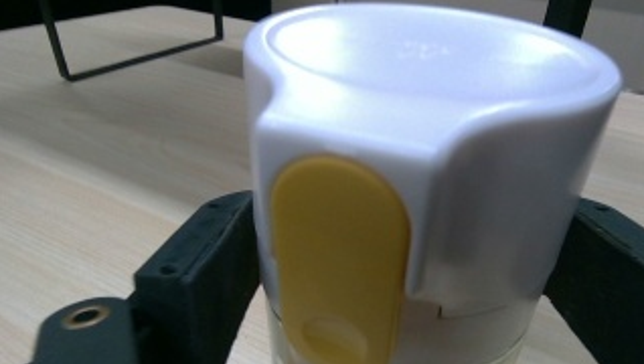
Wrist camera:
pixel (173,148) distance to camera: 0.295m.
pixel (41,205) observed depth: 0.238m.
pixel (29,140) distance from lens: 0.301m.
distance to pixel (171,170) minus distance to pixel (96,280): 0.081m.
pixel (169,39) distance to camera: 0.510m.
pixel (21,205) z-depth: 0.238m.
